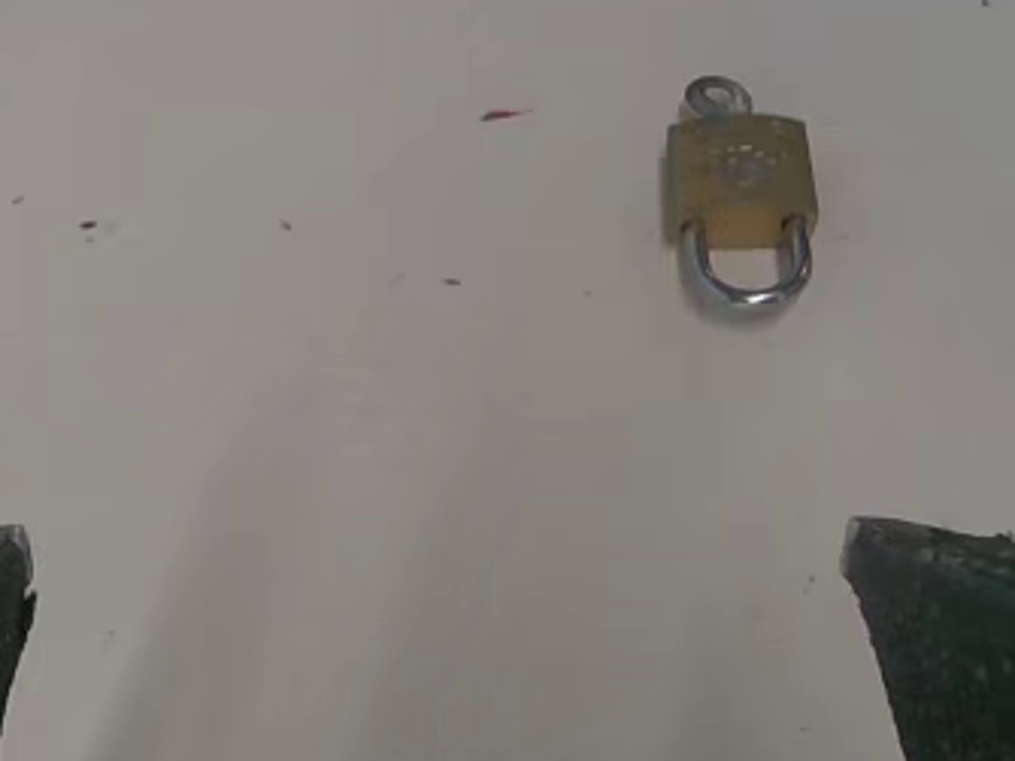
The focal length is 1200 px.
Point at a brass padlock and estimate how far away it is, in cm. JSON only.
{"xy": [740, 177], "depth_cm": 19.9}
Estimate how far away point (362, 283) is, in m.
0.213
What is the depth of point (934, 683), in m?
0.089
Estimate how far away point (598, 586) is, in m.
0.172
